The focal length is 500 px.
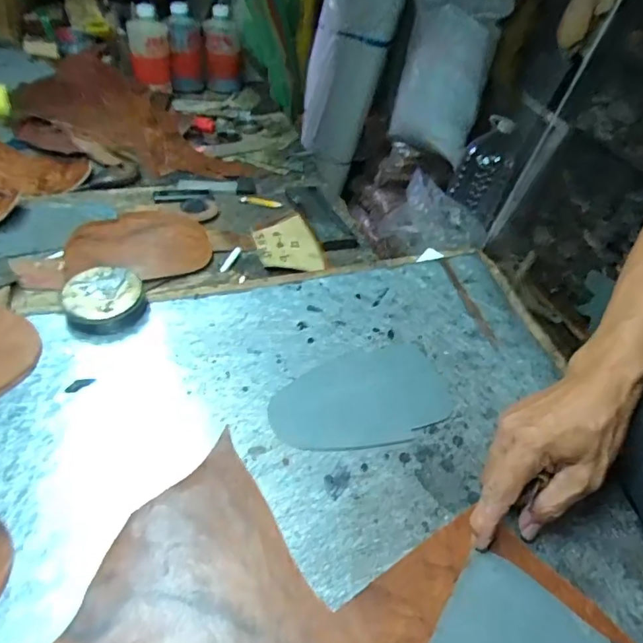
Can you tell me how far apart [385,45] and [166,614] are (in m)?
2.243

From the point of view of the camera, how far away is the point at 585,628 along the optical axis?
1.112 feet

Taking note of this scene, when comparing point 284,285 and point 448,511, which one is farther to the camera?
point 284,285

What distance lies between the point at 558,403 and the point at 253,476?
23.8 cm

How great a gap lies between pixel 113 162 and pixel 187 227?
0.875 feet

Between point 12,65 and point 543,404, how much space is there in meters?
1.032

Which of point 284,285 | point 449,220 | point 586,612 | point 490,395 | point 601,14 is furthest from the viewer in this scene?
point 449,220

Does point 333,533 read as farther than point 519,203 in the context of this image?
No

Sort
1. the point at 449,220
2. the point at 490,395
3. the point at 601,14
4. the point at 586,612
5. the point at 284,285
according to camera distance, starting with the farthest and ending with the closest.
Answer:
the point at 449,220
the point at 601,14
the point at 284,285
the point at 490,395
the point at 586,612

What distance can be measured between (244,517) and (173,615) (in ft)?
0.248

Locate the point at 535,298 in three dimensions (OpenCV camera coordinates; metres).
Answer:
(0.750, -0.083, 1.763)

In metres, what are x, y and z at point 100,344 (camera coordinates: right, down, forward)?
(-0.215, 0.023, 0.492)

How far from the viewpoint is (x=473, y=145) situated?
69.41 inches

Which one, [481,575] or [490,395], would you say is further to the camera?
[490,395]

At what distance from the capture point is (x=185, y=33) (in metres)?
0.980

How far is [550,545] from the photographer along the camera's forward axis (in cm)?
37.9

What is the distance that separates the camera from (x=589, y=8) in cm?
146.2

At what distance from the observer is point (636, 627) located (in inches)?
13.42

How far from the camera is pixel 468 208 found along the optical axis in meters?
1.761

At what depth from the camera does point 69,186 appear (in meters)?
0.742

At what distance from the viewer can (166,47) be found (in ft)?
3.136

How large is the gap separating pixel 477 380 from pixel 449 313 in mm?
87

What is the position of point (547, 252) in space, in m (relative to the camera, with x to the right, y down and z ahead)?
(0.779, -0.238, 1.730)
